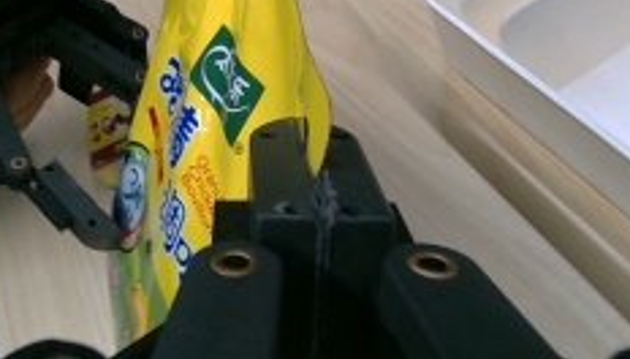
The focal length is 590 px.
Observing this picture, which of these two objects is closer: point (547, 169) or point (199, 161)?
point (199, 161)

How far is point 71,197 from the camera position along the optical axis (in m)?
0.215

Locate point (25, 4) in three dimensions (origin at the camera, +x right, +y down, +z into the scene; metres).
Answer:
(-0.122, -0.074, 0.231)

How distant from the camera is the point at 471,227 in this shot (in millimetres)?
262

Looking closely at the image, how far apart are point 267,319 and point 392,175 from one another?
0.227 metres

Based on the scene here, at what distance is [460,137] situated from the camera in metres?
0.286

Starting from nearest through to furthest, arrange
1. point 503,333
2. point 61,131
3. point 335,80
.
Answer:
point 503,333
point 335,80
point 61,131

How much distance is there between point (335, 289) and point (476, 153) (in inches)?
8.37

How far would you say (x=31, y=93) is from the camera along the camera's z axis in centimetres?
26.4

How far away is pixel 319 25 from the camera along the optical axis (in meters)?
0.355

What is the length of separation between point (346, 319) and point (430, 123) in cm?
22.4

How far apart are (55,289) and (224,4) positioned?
0.226 m

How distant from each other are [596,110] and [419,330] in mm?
240

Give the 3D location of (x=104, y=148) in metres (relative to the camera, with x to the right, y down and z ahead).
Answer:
(-0.116, -0.017, 0.314)

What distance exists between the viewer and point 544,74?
26.7 centimetres

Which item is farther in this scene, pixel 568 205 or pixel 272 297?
pixel 568 205

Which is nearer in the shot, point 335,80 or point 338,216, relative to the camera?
point 338,216

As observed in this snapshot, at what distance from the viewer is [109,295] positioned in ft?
0.934

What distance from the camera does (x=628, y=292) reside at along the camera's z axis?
0.233 meters

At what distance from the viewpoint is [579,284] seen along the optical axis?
238 mm

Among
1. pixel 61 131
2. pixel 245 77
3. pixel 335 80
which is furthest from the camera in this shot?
pixel 61 131

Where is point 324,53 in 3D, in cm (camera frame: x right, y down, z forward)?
(0.5, -7.3, 34.1)
